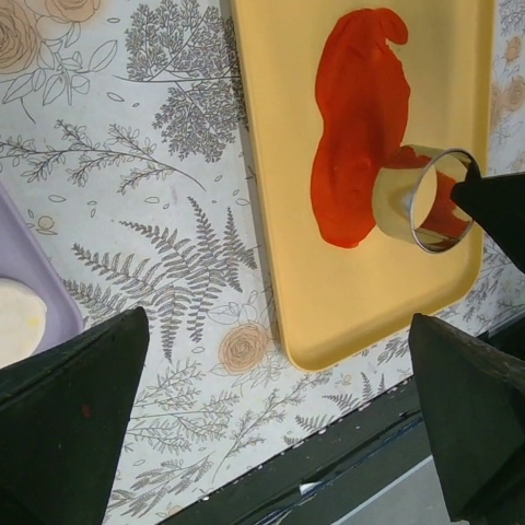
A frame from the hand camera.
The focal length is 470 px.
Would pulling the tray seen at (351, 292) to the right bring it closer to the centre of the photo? No.
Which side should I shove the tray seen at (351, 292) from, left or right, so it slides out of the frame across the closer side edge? Left.
